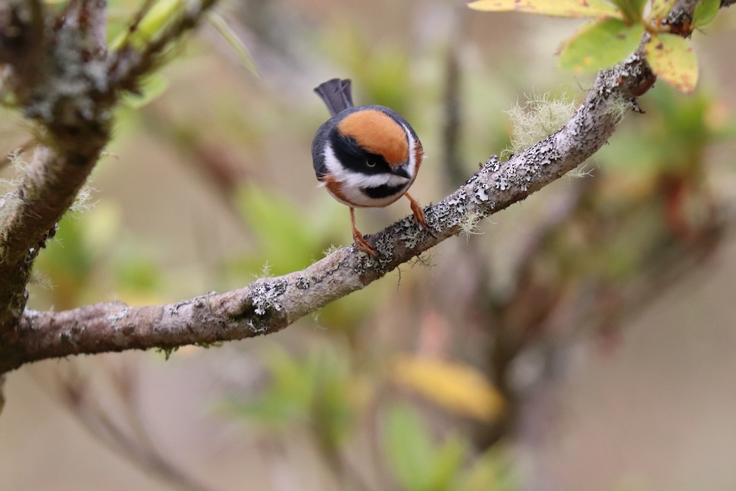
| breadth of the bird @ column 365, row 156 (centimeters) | 4 |
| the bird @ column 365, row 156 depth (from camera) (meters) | 0.43 |
